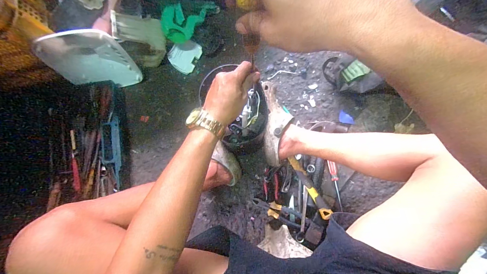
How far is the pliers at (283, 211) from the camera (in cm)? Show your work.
Opposite edges: (253, 198), (300, 225)
Actual size across the view ≈ 17.9 cm
Apparent size = sqrt((300 - 253)^2 + (225 - 198)^2) = 54 px
Focal length ≈ 210 px
Distance = focal length * actual size / apparent size = 210 * 17.9 / 54 = 69.6 cm
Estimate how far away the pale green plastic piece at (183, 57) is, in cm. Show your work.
Opposite edges: (193, 41), (177, 70)
Actual size across the view ≈ 11.9 cm
Apparent size = sqrt((193 - 177)^2 + (70 - 41)^2) = 33 px
Distance = focal length * actual size / apparent size = 210 * 11.9 / 33 = 75.7 cm
